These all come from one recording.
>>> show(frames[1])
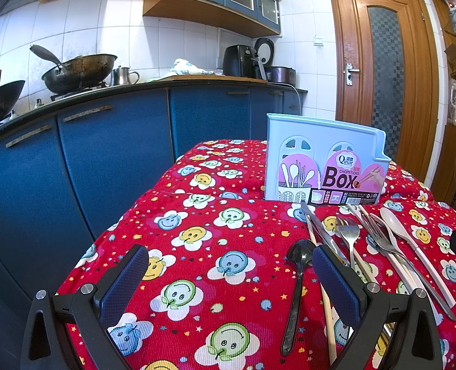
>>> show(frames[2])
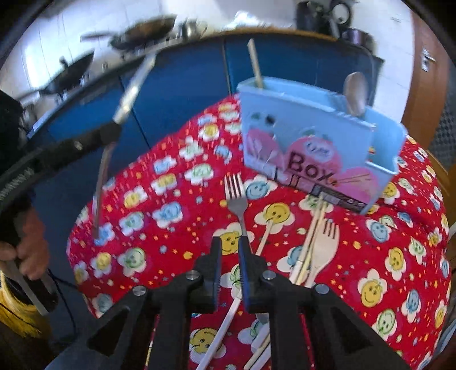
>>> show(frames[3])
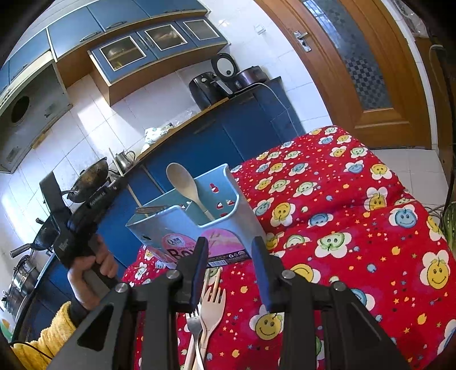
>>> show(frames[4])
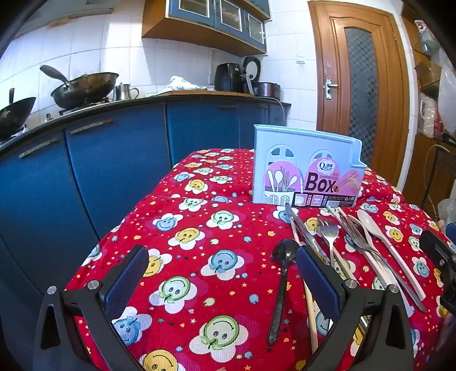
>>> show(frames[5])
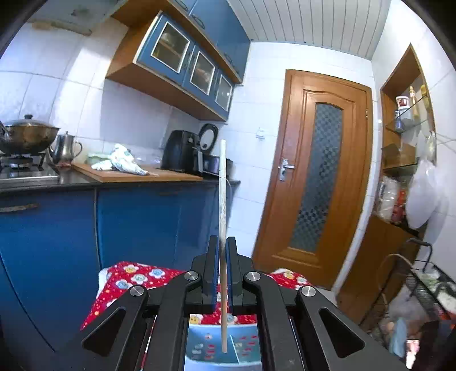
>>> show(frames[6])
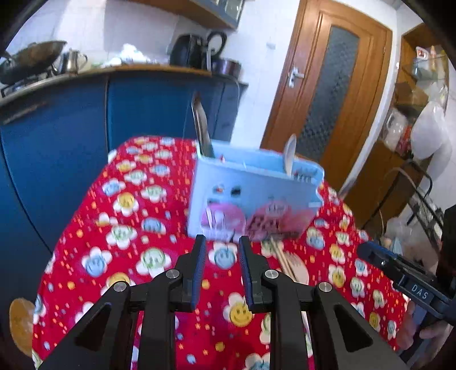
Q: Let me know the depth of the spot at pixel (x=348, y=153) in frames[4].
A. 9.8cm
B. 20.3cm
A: B
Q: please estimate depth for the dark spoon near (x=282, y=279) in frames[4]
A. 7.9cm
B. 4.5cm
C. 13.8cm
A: C
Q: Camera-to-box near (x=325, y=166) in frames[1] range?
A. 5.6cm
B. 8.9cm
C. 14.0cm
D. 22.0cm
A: D
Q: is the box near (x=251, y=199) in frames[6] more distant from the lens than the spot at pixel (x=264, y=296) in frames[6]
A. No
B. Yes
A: B
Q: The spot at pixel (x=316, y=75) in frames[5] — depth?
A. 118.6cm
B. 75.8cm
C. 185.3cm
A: A
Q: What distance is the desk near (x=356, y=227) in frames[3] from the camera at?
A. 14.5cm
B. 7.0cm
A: A
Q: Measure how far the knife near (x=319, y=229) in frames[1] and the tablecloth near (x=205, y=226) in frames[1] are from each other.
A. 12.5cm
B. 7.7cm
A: A
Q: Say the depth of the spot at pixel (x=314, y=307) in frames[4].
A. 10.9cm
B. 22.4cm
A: A
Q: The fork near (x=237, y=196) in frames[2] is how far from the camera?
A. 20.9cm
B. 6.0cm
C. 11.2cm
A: A
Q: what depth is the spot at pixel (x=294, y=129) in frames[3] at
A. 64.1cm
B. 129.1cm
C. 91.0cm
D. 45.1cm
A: B
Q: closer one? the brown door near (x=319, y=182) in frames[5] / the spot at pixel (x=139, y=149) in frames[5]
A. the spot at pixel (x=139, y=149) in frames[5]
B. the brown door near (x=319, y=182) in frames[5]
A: A
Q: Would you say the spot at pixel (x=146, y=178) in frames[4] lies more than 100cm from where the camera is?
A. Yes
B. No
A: B
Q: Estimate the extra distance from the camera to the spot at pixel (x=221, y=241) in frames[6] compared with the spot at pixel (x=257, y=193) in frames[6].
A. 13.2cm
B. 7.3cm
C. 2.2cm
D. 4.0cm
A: D
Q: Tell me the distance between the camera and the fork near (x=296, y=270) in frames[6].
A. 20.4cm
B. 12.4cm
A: A
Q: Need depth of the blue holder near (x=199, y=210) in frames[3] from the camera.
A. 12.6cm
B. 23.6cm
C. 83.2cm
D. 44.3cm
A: B
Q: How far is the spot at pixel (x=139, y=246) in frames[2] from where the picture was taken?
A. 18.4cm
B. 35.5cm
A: A
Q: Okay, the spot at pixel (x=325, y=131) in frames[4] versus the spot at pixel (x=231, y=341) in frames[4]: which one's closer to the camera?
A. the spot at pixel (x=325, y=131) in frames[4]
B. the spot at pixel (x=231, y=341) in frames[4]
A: B
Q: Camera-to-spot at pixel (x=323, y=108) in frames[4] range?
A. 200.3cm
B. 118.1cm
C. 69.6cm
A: B
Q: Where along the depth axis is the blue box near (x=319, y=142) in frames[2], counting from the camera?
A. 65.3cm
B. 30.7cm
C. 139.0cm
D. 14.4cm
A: D
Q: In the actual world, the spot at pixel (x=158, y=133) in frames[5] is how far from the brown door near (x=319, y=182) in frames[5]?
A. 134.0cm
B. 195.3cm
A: A
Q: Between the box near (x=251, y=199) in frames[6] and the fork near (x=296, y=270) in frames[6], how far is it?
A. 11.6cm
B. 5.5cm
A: A
